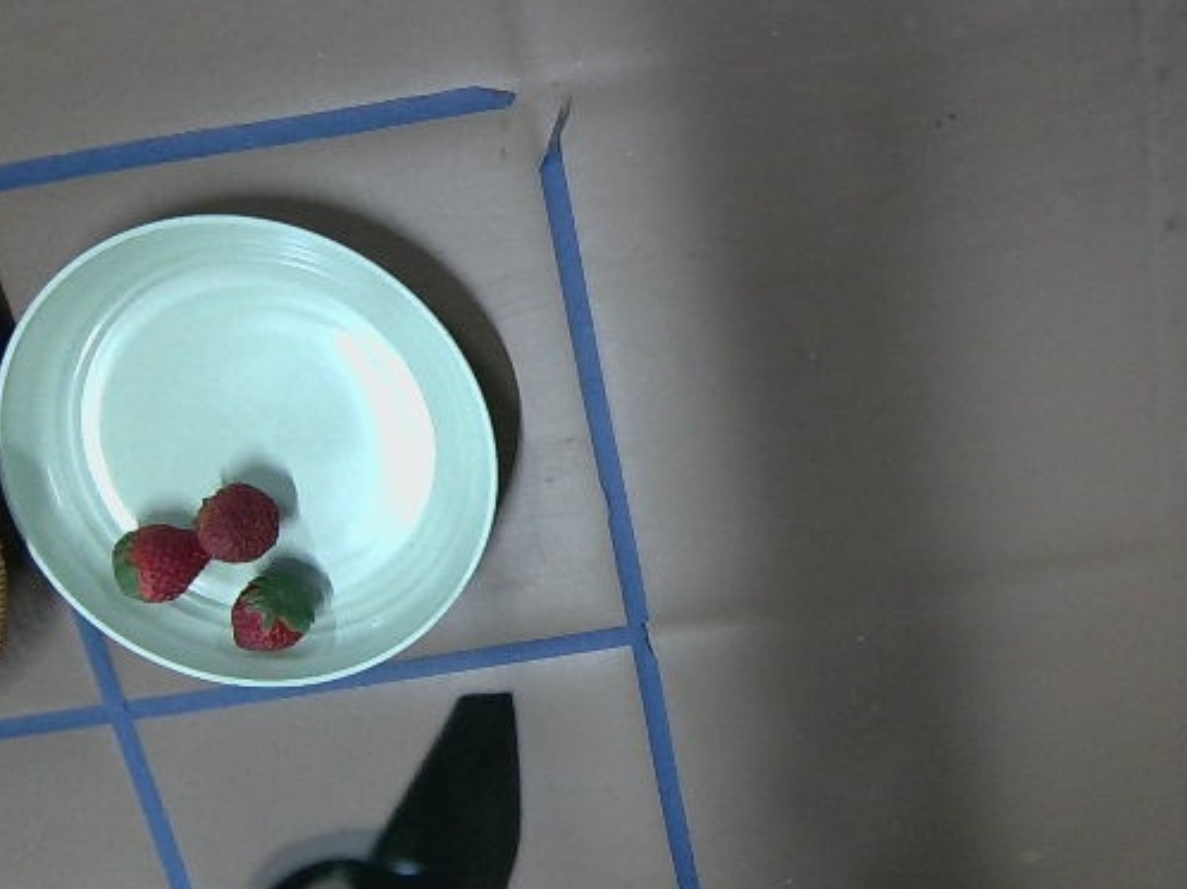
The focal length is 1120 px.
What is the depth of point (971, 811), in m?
0.53
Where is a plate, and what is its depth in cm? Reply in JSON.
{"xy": [232, 365], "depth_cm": 45.4}
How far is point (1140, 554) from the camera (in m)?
0.50
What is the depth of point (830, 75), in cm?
43.2
